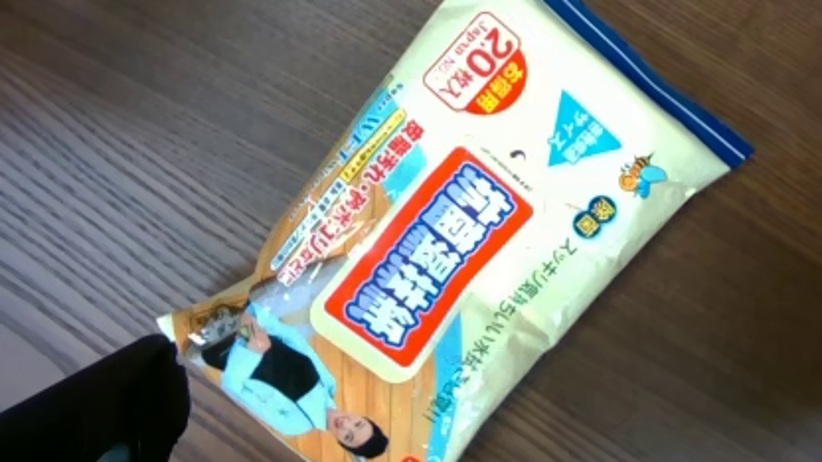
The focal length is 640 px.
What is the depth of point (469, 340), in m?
0.25
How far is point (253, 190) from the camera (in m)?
0.29
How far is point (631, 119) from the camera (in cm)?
25.5
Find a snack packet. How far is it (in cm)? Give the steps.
Location: (520, 154)
Edges: (271, 429), (623, 42)
Span in the image = √((623 - 271)² + (429 - 42)²) = 523 px
Physical span ≈ 20.8 cm
Depth = focal length × physical span / span in the image = 640 × 20.8 / 523 = 25.5 cm
